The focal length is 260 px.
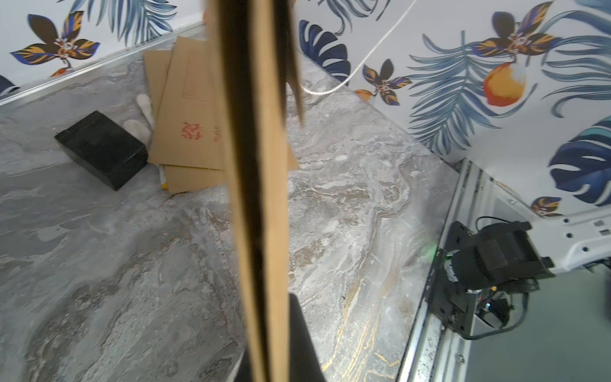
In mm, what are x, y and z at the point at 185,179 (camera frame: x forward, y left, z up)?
(406, 200, 18)

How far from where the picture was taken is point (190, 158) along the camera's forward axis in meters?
0.42

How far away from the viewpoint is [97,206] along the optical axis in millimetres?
348

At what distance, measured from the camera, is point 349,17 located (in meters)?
0.64

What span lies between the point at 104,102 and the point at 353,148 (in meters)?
0.50

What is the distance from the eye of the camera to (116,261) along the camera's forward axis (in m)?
0.33

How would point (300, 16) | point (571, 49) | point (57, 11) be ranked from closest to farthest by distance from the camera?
1. point (57, 11)
2. point (571, 49)
3. point (300, 16)

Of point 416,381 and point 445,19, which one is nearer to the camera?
point 416,381

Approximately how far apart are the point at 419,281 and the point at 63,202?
0.57m

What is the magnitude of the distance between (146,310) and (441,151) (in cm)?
73.7

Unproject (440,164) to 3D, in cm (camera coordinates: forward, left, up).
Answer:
(65.0, -32.2, 6.3)

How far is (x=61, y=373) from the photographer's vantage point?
274mm

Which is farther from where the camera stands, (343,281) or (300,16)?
(300,16)

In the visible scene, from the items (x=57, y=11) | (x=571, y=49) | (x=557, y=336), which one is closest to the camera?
(x=57, y=11)

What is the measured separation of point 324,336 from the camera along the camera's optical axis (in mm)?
389

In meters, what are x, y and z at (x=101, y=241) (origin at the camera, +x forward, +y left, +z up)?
(0.334, 0.282, -0.065)

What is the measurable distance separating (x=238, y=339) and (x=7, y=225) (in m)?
0.33

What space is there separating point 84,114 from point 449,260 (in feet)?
2.27

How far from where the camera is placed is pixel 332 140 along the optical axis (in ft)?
1.86

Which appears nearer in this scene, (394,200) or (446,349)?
(446,349)

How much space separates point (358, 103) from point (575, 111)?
1.338 ft

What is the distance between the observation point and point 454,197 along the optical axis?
0.61 meters

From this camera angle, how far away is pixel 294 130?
0.54 m
